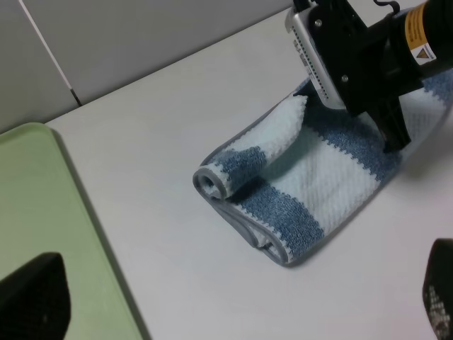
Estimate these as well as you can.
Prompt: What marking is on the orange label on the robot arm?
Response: The orange label has a warning triangle on it.

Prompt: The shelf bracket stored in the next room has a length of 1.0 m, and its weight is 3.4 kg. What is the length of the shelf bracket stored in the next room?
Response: The shelf bracket has a length of 1.0 m.

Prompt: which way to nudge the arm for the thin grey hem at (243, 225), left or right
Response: right

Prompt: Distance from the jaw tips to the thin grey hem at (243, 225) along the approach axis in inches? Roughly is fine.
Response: 11

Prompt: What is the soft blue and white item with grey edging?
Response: It is a folded cloth that looks like a towel.

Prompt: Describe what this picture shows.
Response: A black robot gripper reaches over a partly folded blue and white cloth on a white table, with a flat green object on the left.

